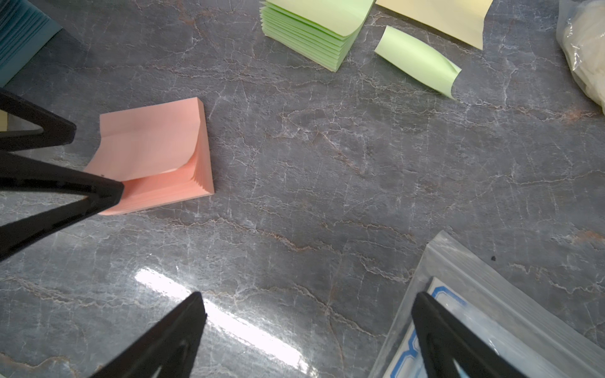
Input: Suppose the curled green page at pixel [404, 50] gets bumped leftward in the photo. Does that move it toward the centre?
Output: yes
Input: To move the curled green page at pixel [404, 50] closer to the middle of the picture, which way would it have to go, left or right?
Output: left
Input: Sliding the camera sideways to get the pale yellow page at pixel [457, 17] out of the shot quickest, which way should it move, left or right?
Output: left
